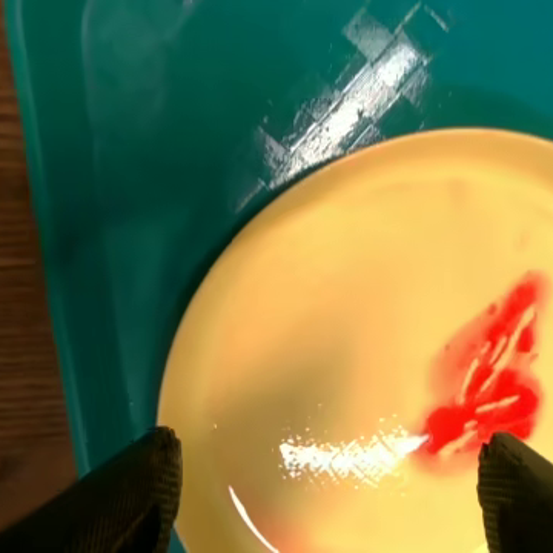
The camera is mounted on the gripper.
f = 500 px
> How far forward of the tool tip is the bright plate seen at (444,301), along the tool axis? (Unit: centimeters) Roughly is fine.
8 cm
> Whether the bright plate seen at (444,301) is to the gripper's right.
Yes
